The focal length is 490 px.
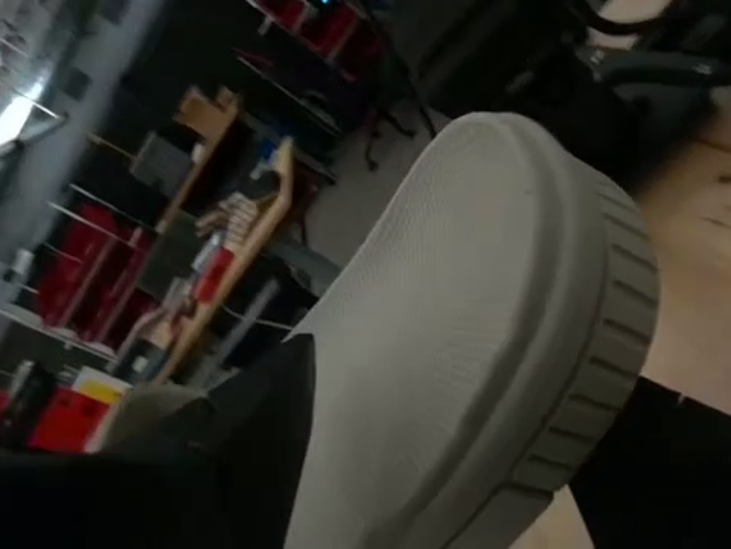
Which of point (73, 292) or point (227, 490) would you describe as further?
point (73, 292)

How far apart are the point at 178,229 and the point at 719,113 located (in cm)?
240.5

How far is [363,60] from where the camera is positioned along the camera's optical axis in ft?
12.021

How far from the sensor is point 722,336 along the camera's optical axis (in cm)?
21.3

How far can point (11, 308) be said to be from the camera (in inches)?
170.62

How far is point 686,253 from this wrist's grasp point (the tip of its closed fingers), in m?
0.209

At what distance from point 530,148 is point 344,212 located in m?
3.239

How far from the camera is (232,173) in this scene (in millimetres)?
4036

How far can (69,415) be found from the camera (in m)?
2.217

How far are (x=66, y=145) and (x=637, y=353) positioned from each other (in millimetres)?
4866

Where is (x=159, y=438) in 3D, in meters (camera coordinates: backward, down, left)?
(-0.065, 0.022, 0.027)

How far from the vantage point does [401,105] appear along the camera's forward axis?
11.447 ft

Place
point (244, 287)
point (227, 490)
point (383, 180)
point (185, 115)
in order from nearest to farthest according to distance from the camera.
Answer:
point (227, 490), point (244, 287), point (383, 180), point (185, 115)

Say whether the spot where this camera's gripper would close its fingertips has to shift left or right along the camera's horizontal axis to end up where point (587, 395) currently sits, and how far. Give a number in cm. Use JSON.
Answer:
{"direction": "right", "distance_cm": 2.0}

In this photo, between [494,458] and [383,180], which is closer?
[494,458]

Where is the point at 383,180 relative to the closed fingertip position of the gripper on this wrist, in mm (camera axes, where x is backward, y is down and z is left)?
(-2910, -592, -96)

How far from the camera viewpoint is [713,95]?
28.4cm

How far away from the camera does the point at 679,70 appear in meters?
0.268

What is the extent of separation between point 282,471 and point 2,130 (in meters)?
5.004

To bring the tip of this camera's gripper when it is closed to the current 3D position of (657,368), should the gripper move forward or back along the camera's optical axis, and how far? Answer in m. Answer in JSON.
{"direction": "forward", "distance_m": 0.122}

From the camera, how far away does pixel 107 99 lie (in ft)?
13.264

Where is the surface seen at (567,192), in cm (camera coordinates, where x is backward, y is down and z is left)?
(-7.6, -1.3, -3.2)

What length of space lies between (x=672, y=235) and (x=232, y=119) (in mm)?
3952

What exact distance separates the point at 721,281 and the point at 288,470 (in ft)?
0.760

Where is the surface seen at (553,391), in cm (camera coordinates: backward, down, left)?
(-7.2, 1.7, -2.8)

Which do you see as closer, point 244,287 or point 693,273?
point 693,273

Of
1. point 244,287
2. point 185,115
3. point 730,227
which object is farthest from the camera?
point 185,115
